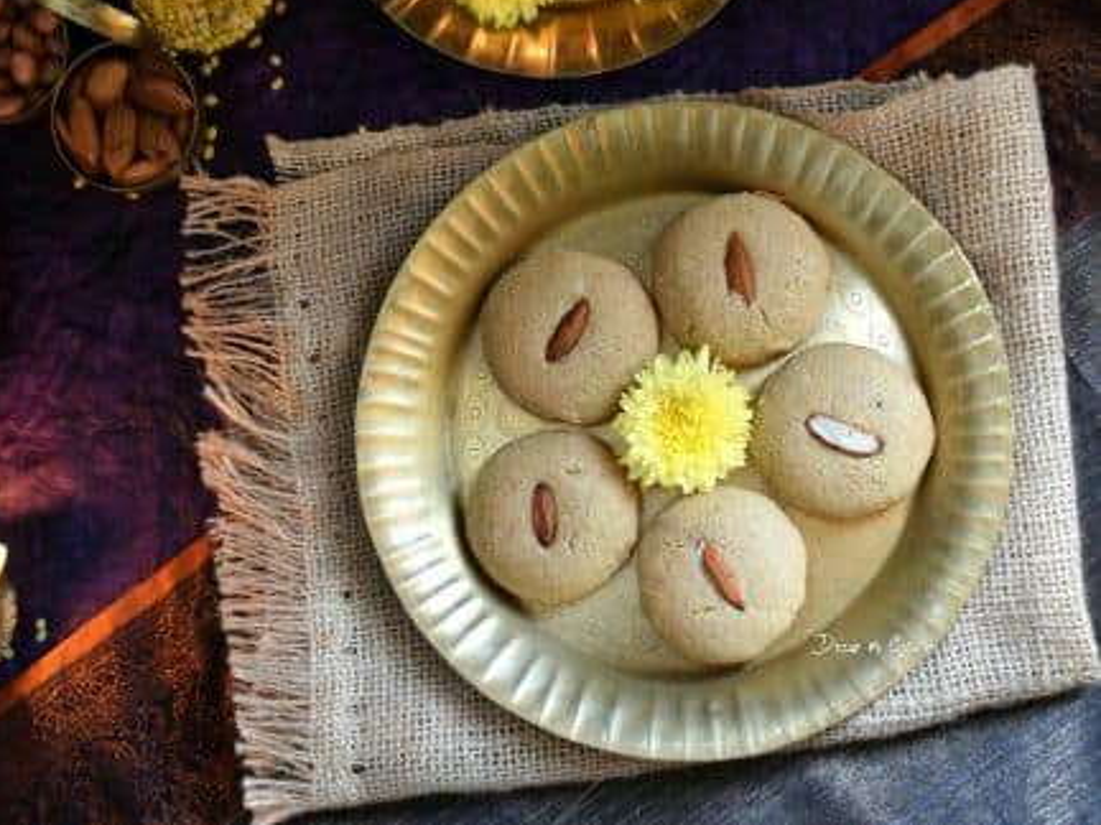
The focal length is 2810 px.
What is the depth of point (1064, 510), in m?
0.845
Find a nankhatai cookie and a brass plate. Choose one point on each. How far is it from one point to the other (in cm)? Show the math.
Nankhatai cookie: at (842, 431), depth ~ 81.7 cm
Brass plate: at (847, 566), depth ~ 83.7 cm
Gap across the image ~ 4.1 cm
Depth gap = 83.7 - 81.7 = 2.0 cm
Straight-line distance = sqrt(gap across the image**2 + depth gap**2) = sqrt(4.1**2 + 2.0**2) = 4.6 cm
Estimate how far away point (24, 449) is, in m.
0.890
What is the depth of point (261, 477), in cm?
87.5
